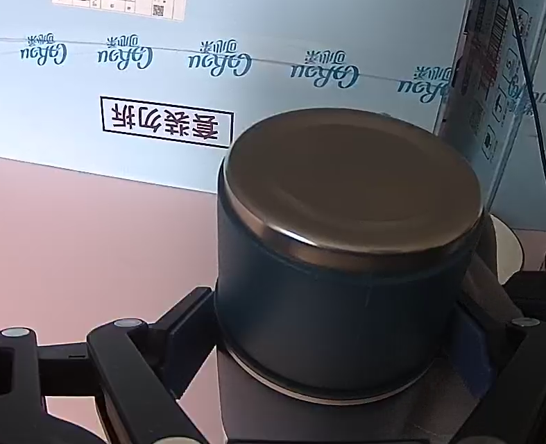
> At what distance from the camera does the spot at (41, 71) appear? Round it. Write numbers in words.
Forty-four centimetres.
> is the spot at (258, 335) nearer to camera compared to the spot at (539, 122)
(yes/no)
Yes.
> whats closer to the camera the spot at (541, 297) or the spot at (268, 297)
The spot at (268, 297).
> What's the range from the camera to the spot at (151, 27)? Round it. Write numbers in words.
Forty centimetres.
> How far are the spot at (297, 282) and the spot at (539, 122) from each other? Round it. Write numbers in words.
Thirty-eight centimetres.
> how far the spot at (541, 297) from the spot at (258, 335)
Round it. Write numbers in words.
Eleven centimetres.
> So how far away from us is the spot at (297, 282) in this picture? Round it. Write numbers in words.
Ten centimetres.
